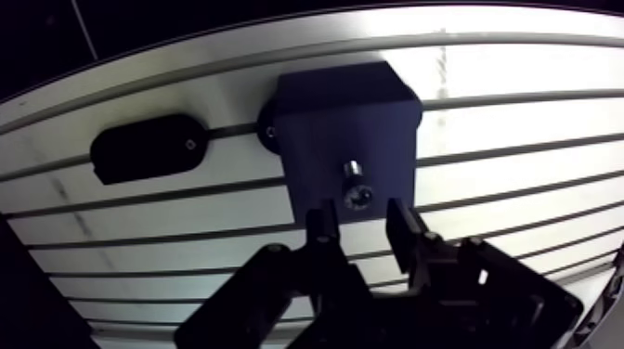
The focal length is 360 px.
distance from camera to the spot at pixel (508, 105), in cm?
It's about 24.5 centimetres away.
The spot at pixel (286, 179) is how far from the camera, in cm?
Depth: 19.8 centimetres.
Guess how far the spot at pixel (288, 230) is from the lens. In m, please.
Somewhere near 0.319 metres.
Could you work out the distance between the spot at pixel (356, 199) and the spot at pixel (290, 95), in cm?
approx 6.9 centimetres
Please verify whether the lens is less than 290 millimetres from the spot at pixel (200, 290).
no
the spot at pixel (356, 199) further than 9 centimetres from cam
yes
